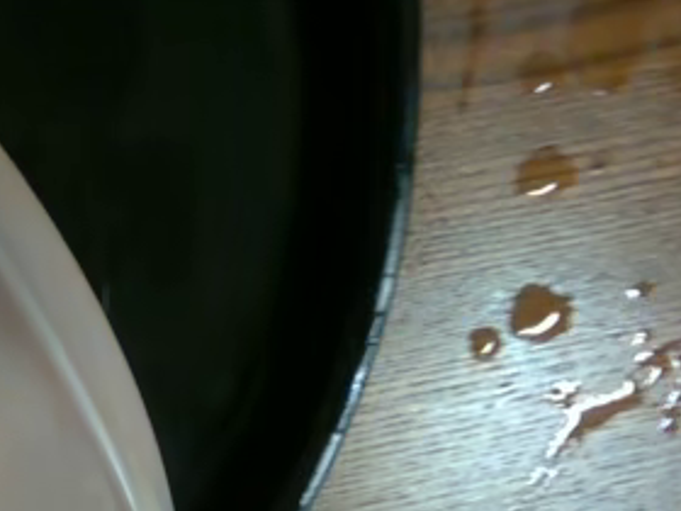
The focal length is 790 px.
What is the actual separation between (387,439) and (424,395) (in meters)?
0.014

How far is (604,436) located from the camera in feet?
0.712

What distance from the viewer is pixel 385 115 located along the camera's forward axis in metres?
0.154

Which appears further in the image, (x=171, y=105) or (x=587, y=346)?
(x=587, y=346)

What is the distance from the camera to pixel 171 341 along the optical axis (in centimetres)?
17.0

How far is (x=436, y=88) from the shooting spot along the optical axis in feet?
0.577

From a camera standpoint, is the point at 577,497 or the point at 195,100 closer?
the point at 195,100

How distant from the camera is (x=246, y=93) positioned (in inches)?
6.34

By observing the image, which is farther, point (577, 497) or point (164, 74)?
point (577, 497)

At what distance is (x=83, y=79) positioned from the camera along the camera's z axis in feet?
0.493

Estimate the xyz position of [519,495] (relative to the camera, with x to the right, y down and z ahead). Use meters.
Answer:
(0.045, 0.063, 0.214)

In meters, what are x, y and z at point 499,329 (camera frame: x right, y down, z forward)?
(0.036, 0.018, 0.198)

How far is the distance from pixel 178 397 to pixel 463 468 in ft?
0.254

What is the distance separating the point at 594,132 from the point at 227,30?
3.36 inches

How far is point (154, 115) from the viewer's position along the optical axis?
15.6 cm

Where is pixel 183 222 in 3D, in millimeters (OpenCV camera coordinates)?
(-33, -7, 164)

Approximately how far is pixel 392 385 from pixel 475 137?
0.195ft

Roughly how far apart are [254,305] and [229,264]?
0.037ft

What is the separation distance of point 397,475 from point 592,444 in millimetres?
52

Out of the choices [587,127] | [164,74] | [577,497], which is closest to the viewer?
[164,74]

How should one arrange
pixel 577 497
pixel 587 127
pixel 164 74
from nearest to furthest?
pixel 164 74 < pixel 587 127 < pixel 577 497

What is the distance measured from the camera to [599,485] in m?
0.222

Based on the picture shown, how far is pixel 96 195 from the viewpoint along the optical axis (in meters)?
0.157
